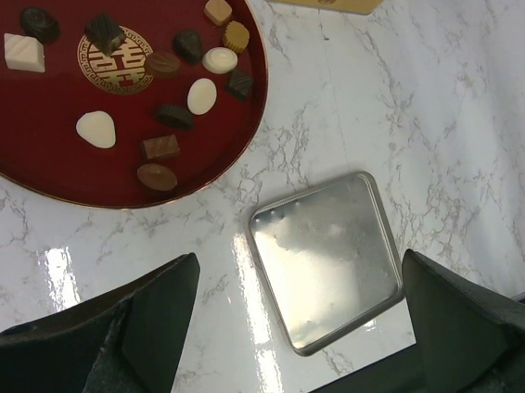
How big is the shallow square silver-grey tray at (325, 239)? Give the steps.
Actual size ≈ 18.8 cm
Opposite edges: (306, 190), (356, 327)
Size in pixels = sqrt((356 - 306)^2 + (327 - 190)^2) = 146 px
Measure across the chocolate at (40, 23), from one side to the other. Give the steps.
Actual size ≈ 2.7 cm
Opposite edges: (28, 36), (49, 15)
Size in pixels = sqrt((49 - 28)^2 + (36 - 15)^2) = 30 px
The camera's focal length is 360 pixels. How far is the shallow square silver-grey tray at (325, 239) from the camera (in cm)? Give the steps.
Depth = focal length * actual size / size in pixels = 360 * 18.8 / 146 = 46.4 cm
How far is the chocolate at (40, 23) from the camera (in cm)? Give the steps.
Depth = focal length * actual size / size in pixels = 360 * 2.7 / 30 = 32.4 cm
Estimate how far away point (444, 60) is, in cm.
57.0
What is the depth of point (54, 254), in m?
0.331
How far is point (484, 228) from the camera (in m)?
0.591
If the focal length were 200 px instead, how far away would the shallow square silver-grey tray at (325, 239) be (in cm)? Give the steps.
Depth = focal length * actual size / size in pixels = 200 * 18.8 / 146 = 25.8 cm
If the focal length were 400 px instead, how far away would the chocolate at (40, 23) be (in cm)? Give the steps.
Depth = focal length * actual size / size in pixels = 400 * 2.7 / 30 = 36.0 cm
